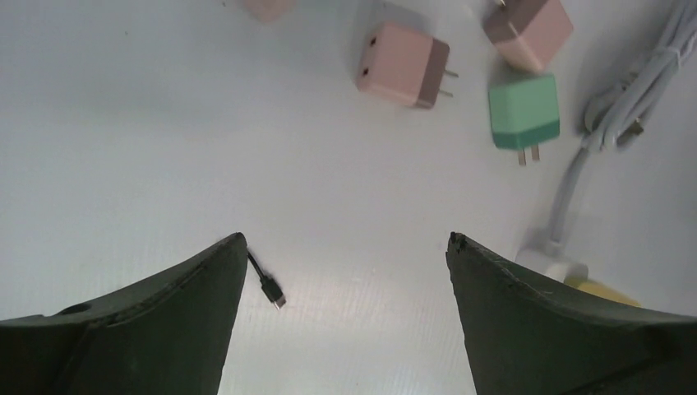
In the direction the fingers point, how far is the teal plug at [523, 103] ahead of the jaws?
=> Something like 11.8 cm.
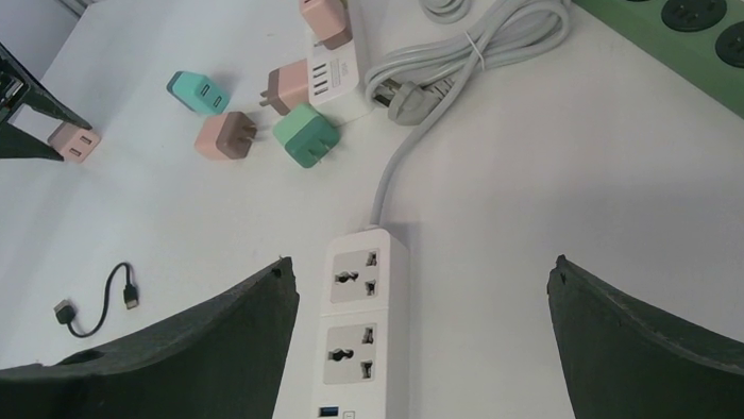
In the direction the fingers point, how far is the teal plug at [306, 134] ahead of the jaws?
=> Something like 21.0 cm.
